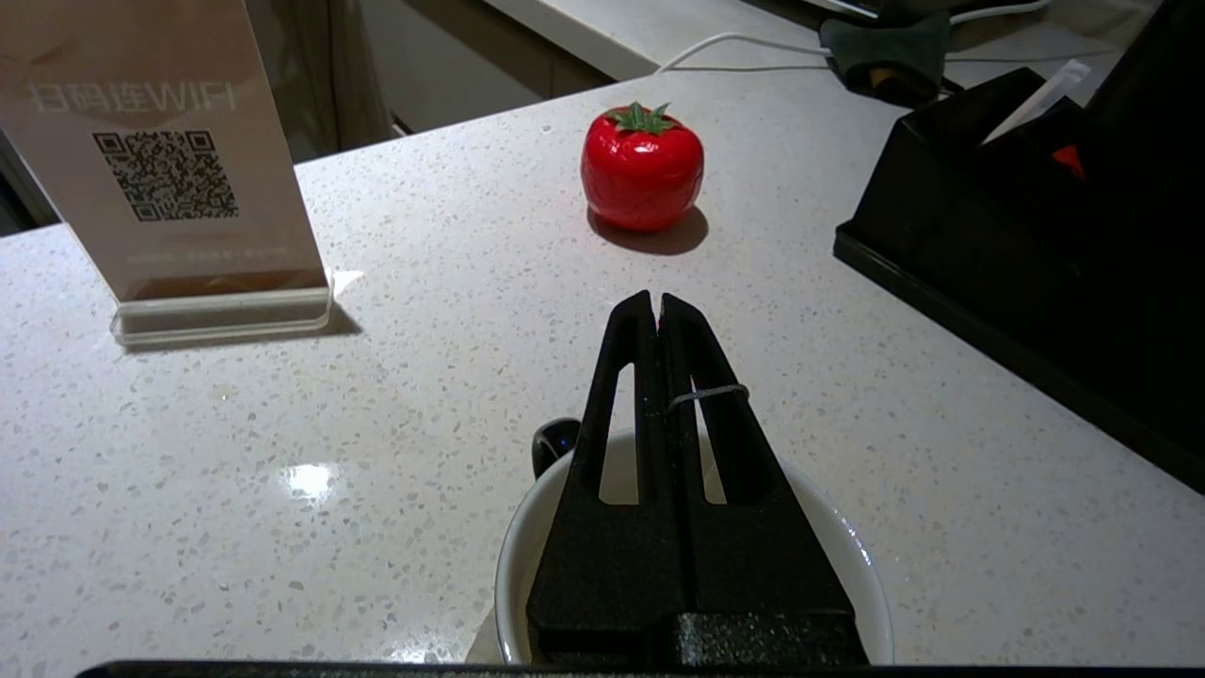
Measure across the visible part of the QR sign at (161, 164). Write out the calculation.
Actual size ≈ 10.5 cm
Edges: (49, 199), (282, 127)
Size in pixels = √((282 - 49)² + (199 - 127)²) = 244 px
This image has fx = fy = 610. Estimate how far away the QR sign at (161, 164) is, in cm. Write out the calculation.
Distance from the camera = focal length · actual size / size in pixels = 610 · 10.5 / 244 = 26.2 cm
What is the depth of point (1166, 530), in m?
0.277
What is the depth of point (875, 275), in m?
0.376
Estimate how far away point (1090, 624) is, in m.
0.244
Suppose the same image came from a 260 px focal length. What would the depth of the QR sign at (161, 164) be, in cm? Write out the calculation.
Distance from the camera = focal length · actual size / size in pixels = 260 · 10.5 / 244 = 11.2 cm
